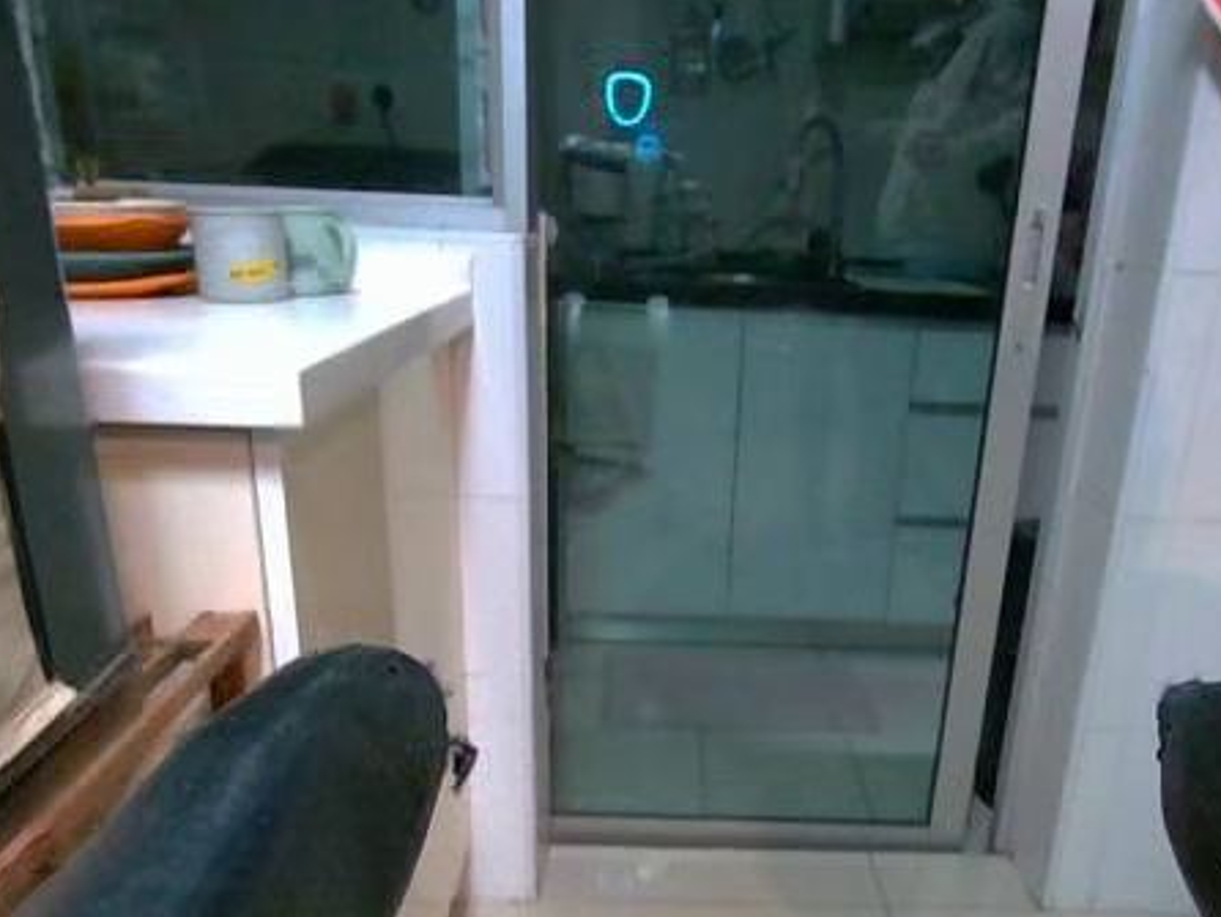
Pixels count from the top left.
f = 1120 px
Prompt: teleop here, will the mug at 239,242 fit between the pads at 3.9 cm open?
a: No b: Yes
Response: a

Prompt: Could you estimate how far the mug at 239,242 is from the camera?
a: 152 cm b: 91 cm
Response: b

